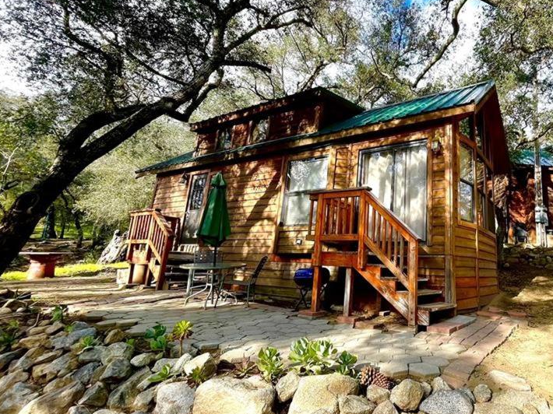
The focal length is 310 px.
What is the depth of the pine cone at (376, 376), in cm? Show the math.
Edge pixels: (357, 377), (393, 381)
True size ≈ 30.9 cm
Size in pixels = √((393 - 357)² + (381 - 377)²) = 36 px
Distance = focal length × true size / size in pixels = 310 × 30.9 / 36 = 266.1 cm
